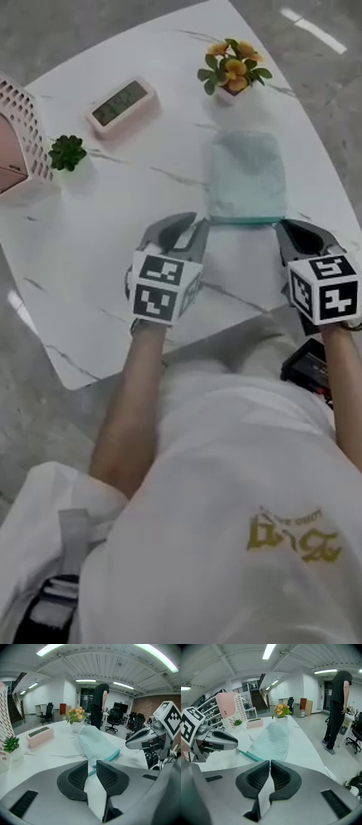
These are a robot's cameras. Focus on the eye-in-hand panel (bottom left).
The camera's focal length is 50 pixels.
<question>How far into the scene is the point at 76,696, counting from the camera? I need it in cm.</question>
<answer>360.1 cm</answer>
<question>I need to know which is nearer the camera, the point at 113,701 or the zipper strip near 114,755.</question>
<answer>The zipper strip near 114,755</answer>
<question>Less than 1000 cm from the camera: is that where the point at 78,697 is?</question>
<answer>Yes</answer>
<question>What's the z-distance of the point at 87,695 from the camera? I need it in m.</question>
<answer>4.050 m</answer>
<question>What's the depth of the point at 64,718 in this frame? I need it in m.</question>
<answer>2.668 m</answer>
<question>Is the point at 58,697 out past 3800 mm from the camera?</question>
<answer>No</answer>
